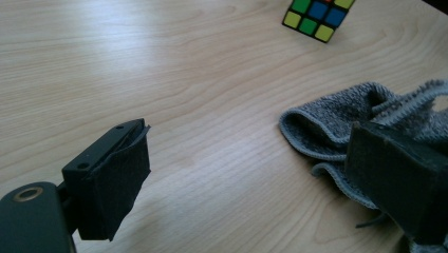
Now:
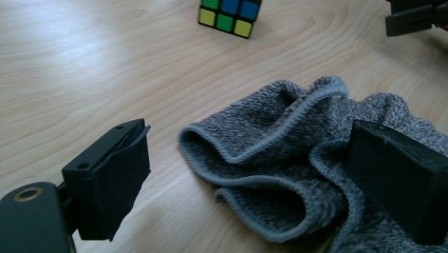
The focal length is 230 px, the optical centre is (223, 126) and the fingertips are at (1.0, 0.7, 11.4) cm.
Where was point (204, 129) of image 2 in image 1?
[307, 112]
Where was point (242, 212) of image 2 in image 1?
[342, 184]
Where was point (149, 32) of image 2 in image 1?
[241, 27]
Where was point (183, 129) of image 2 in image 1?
[286, 111]
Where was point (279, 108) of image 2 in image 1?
[364, 106]
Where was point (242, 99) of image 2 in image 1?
[332, 94]
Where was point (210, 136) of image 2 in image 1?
[316, 119]
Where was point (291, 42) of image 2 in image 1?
[365, 51]
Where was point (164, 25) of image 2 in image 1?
[253, 23]
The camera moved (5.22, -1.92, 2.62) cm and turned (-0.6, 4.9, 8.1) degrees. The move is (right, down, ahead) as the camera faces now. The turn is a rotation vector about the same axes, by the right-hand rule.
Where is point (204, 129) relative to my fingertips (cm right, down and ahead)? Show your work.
Same point in image 1: (307, 112)
Lens distortion: small
Without the rotation = (307, 112) rotated by (0.6, -4.9, -8.1) degrees = (283, 100)
Disparity in x = 283 - 204 = 79 px
Pixels from centre = 283 - 223 = 60 px
Depth = (focal length * move right - pixels from centre * move ahead) / disparity = (230 * 5.22 - 60 * 2.62) / 79 = (1200.6 - 157.2) / 79 = 1043.4 / 79 = 13.2 cm
Right of the camera = (x - centre x) * depth / focal length = (204 - 223) * 13.2 / 230 = -1.1 cm
Down from the camera = (y - centre y) * depth / focal length = (129 - 126) * 13.2 / 230 = 0.2 cm
Offset = (right, down, depth) - fingertips = (-1.1, 0.2, 13.2) - (1.0, 0.7, 11.4) = (-2.1, -0.5, 1.8) cm
Would the fingertips close on that exact spot? no
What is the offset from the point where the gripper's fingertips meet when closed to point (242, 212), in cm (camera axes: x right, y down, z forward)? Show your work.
Same point in image 1: (342, 184)
Lens distortion: small
Without the rotation = (342, 184) rotated by (0.6, -4.9, -8.1) degrees = (324, 164)
Disparity in x = 324 - 242 = 82 px
Pixels from centre = 324 - 223 = 101 px
Depth = (focal length * move right - pixels from centre * move ahead) / disparity = (230 * 5.22 - 101 * 2.62) / 82 = (1200.6 - 264.62) / 82 = 935.98 / 82 = 11.4 cm
Right of the camera = (x - centre x) * depth / focal length = (242 - 223) * 11.4 / 230 = 0.9 cm
Down from the camera = (y - centre y) * depth / focal length = (212 - 126) * 11.4 / 230 = 4.3 cm
Offset = (right, down, depth) - fingertips = (0.9, 4.3, 11.4) - (1.0, 0.7, 11.4) = (-0.1, 3.6, 0.0) cm
Would the fingertips close on that exact spot? no
